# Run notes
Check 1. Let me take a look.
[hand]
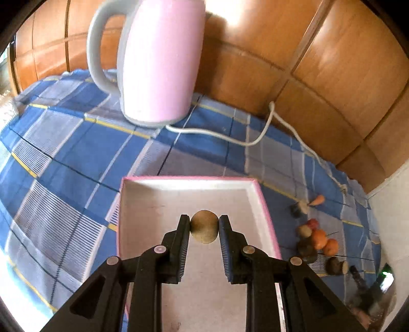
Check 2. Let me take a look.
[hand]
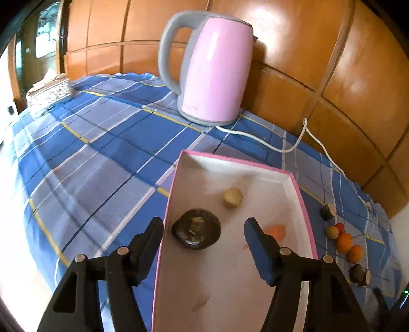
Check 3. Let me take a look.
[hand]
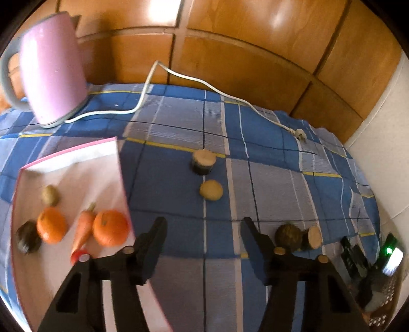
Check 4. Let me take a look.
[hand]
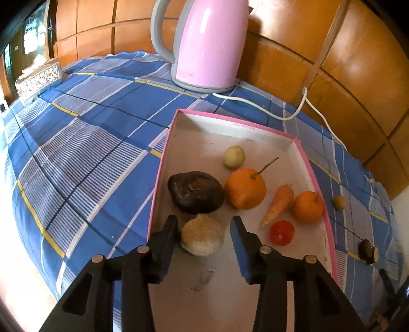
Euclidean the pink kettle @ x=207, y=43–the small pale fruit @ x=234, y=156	224 millimeters
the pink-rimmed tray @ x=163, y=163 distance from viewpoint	140 millimeters
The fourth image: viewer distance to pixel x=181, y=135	198 millimeters
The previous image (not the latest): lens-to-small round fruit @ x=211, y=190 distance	197 millimeters
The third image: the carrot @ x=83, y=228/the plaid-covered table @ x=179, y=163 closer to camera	the carrot
